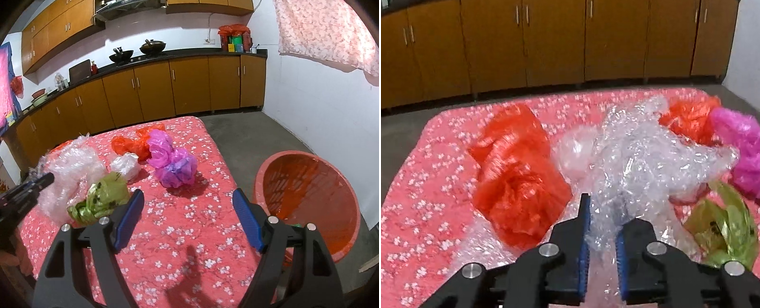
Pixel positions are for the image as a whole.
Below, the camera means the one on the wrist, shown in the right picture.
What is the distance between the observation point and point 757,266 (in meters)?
0.17

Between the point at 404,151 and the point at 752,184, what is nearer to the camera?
the point at 752,184

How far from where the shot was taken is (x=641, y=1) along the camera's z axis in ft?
4.27

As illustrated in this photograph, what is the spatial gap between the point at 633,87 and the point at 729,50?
864 millimetres

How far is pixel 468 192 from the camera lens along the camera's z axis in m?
0.27

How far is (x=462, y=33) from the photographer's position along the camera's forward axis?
1291 mm

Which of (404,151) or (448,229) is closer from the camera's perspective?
(448,229)

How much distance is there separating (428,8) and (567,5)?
0.86 m

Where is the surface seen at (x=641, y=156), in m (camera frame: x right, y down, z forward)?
(0.037, 0.001, 0.129)

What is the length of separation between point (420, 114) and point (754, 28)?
7.864 feet

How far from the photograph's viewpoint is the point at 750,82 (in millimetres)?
1415

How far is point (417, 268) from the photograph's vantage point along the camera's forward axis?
187mm

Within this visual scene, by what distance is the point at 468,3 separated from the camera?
3.910 ft

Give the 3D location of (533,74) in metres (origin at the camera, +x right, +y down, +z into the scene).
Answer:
(-0.241, -0.501, 1.532)

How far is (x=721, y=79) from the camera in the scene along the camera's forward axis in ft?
5.65

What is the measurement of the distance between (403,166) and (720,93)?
6.363 feet

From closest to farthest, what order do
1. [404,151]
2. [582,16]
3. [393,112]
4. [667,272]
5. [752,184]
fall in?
1. [667,272]
2. [752,184]
3. [404,151]
4. [582,16]
5. [393,112]
